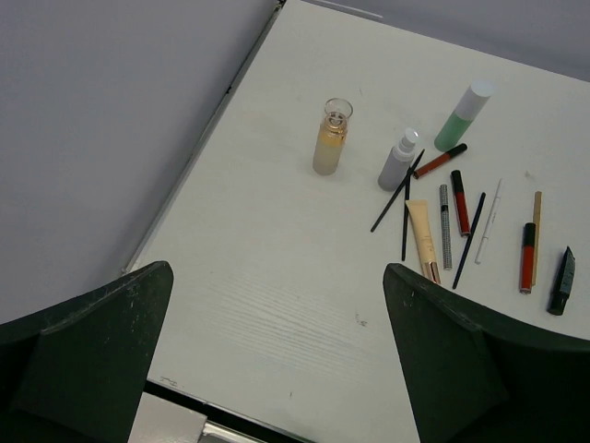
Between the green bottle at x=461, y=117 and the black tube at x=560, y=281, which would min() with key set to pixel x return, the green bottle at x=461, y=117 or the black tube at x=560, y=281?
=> The green bottle
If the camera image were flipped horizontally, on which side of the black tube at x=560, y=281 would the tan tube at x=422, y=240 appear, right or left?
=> Right
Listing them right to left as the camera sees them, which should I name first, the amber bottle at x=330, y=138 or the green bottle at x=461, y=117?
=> The green bottle
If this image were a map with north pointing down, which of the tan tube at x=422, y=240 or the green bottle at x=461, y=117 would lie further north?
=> The tan tube
